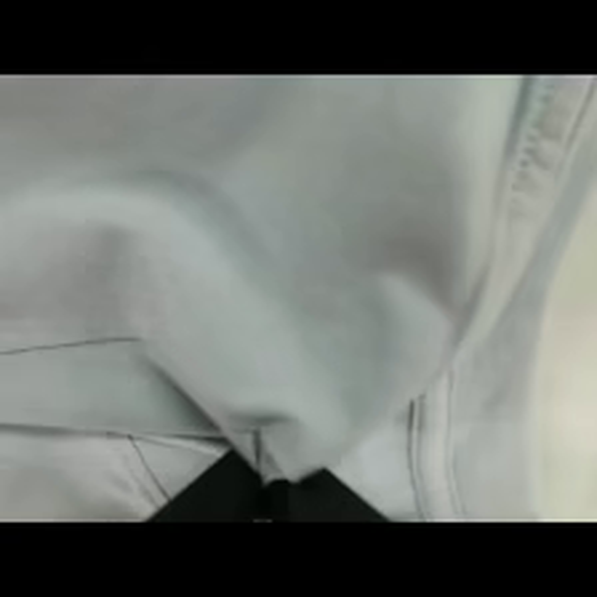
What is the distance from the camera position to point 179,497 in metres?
0.142

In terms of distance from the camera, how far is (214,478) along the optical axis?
154 mm

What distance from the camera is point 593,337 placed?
6.42 inches

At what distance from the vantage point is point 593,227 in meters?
0.152

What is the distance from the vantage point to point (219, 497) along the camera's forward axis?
143 millimetres
